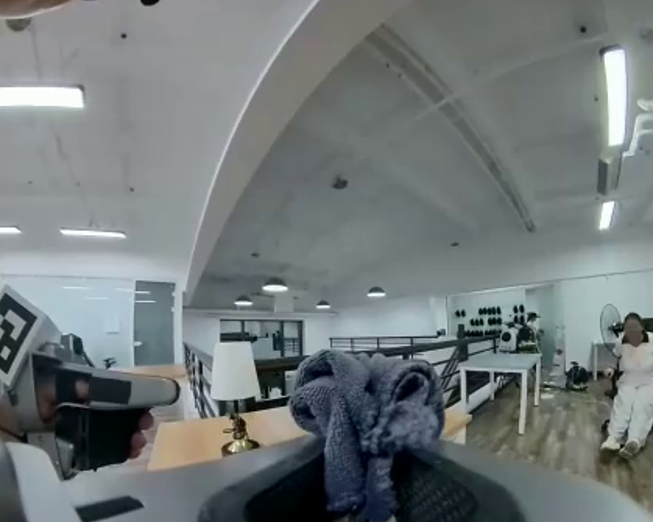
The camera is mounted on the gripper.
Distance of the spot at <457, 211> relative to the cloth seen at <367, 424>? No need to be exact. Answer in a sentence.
That's roughly 485 centimetres.
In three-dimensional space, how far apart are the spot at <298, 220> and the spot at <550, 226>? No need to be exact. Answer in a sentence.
They're about 532 centimetres apart.
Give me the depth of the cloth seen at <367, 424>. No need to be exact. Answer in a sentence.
The camera is 7 centimetres from the cloth seen at <367, 424>.
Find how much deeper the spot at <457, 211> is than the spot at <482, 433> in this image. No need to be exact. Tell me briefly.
Estimated 253 centimetres.
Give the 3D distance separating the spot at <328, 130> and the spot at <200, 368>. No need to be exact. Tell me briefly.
About 293 centimetres, straight-line.
